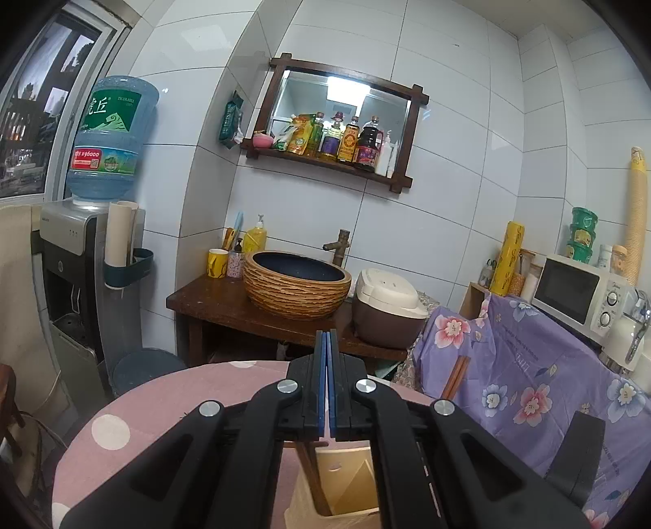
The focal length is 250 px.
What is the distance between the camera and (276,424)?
68mm

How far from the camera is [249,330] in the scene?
2.297ft

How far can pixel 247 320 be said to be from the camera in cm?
70.2

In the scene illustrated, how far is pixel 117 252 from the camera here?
484 mm

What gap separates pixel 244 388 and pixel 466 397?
27.58 inches

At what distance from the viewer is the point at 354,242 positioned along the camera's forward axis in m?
1.12

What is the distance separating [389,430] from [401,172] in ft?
3.68

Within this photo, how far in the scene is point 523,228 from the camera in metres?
0.89

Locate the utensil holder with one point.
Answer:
[338, 488]

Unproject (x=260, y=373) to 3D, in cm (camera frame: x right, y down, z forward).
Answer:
(-13.9, 21.2, 48.5)

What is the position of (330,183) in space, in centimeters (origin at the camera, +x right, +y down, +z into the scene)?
(1.8, -39.6, 105.5)

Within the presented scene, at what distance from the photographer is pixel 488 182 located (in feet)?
3.47

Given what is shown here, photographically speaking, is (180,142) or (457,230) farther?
(457,230)

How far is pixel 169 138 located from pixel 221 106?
207 mm

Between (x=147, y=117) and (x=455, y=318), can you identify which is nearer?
(x=147, y=117)

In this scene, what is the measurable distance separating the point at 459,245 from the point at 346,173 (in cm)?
67.1

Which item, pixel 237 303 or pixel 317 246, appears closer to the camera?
pixel 237 303

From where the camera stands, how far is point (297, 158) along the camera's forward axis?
96.8 cm
